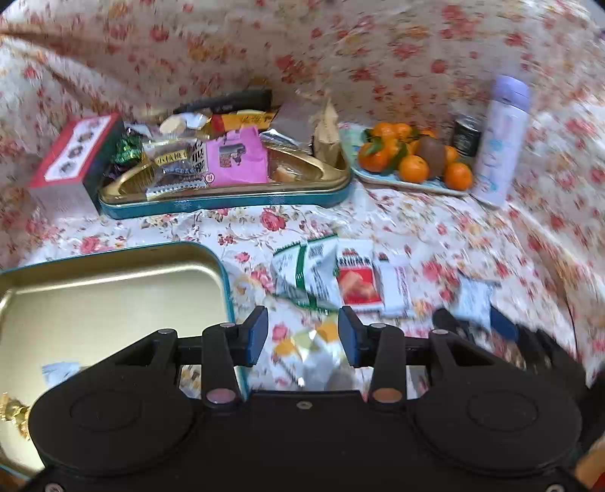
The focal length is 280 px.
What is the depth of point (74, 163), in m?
0.24
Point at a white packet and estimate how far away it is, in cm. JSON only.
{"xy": [303, 268], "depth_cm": 21.4}
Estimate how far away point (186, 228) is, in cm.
27.0
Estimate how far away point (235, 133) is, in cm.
28.6
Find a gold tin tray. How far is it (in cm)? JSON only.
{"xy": [80, 310], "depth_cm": 20.0}
